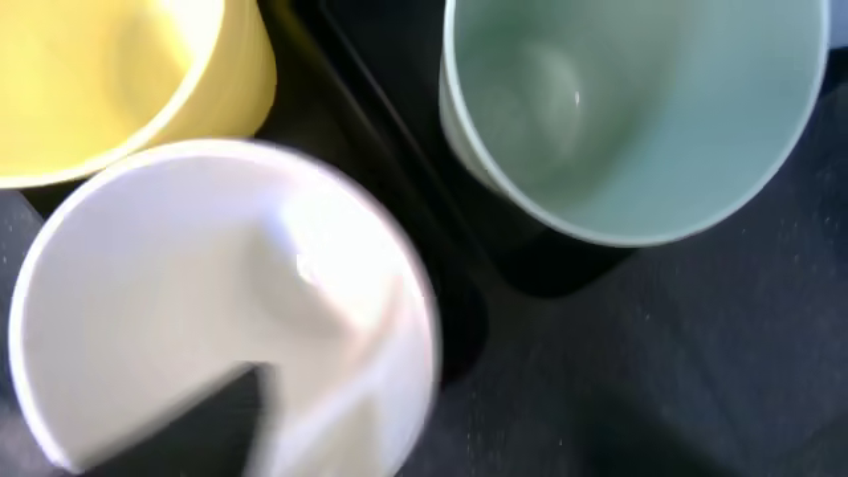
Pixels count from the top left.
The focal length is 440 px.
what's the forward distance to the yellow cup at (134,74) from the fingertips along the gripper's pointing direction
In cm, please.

Along where the gripper points, the separation between its tips and the yellow cup at (134,74) is 8.6 cm.

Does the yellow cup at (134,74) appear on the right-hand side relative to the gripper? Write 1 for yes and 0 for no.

0

